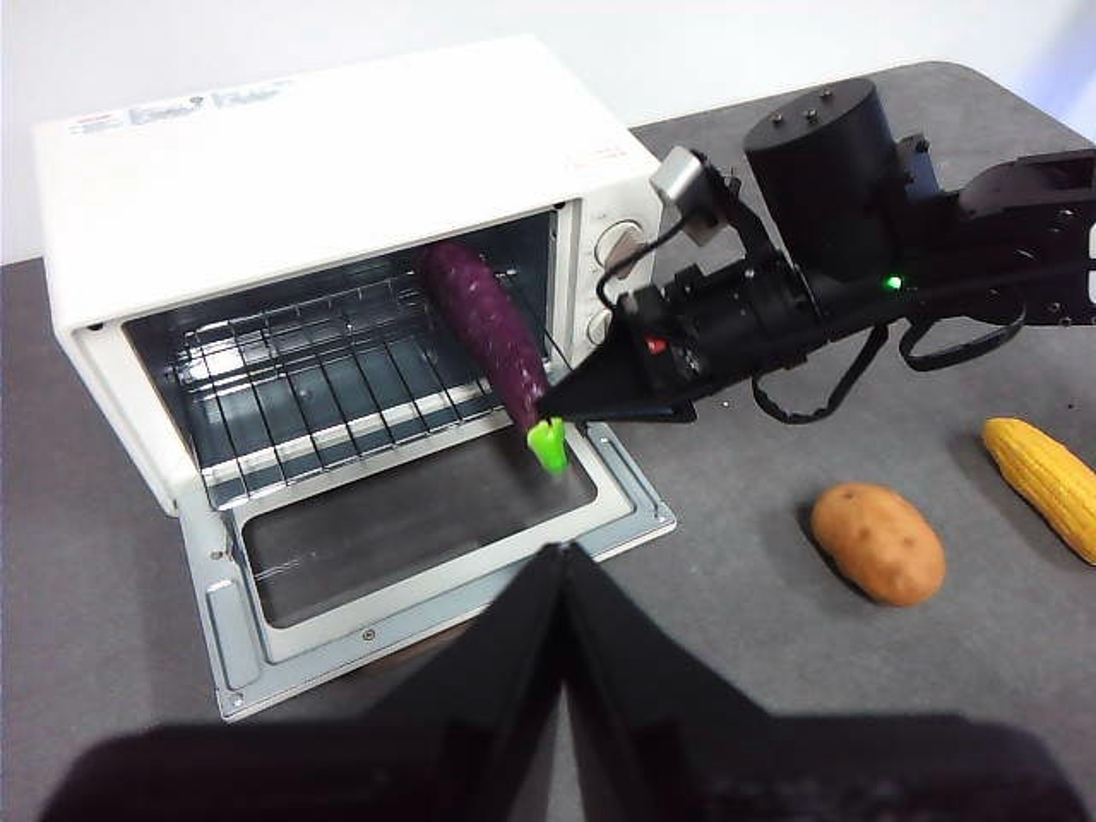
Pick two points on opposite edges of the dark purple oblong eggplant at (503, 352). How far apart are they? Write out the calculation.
True span ≈ 4.1 cm
Edge pixels: (482, 367), (533, 332)
Apparent span = √((533 - 482)² + (367 - 332)²) = 62 px
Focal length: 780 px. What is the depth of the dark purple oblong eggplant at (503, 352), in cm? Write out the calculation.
Depth = focal length · true span / apparent span = 780 · 4.1 / 62 = 51.6 cm
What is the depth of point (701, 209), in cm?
40.3
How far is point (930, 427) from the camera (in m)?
0.633
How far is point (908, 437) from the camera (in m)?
0.626
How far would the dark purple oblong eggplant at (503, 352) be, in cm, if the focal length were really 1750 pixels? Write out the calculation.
Depth = focal length · true span / apparent span = 1750 · 4.1 / 62 = 115.7 cm
